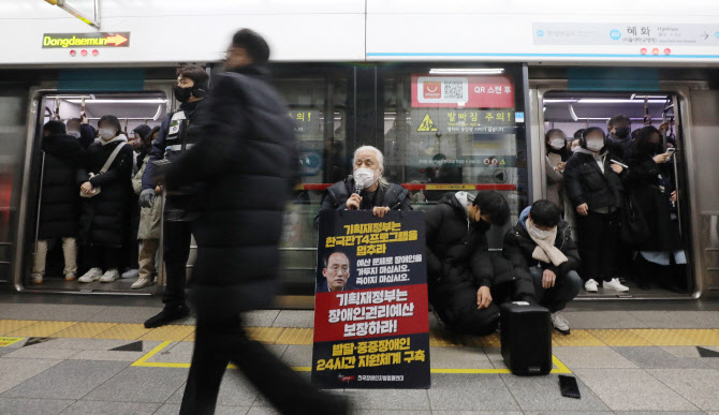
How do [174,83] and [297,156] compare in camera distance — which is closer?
[297,156]

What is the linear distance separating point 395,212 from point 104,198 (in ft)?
13.1

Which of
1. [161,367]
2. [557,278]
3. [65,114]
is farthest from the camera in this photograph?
[65,114]

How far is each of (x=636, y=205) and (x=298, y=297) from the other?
13.1 feet

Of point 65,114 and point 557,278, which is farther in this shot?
point 65,114

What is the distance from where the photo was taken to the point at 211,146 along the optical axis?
1.35m

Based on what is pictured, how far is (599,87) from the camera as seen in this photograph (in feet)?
13.5

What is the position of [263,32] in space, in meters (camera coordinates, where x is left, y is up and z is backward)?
(0.98, 1.78, -3.89)

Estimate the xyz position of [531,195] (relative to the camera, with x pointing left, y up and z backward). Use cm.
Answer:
(-173, 12, -383)

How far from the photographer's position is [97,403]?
2037mm

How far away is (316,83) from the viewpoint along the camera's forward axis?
13.2ft

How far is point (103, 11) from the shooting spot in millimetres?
3990

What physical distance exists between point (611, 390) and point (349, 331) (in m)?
1.56

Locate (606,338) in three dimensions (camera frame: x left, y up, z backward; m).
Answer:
(-2.01, -1.07, -3.10)

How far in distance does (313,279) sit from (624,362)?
8.72 feet

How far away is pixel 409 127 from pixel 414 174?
50 cm

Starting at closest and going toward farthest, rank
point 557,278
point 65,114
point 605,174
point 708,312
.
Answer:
point 557,278, point 708,312, point 605,174, point 65,114

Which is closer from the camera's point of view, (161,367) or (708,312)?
(161,367)

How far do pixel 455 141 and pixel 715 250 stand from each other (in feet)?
10.1

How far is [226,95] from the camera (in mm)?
1429

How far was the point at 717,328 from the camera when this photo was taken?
131 inches

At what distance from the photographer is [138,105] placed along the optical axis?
303 inches

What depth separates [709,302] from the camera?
405 cm
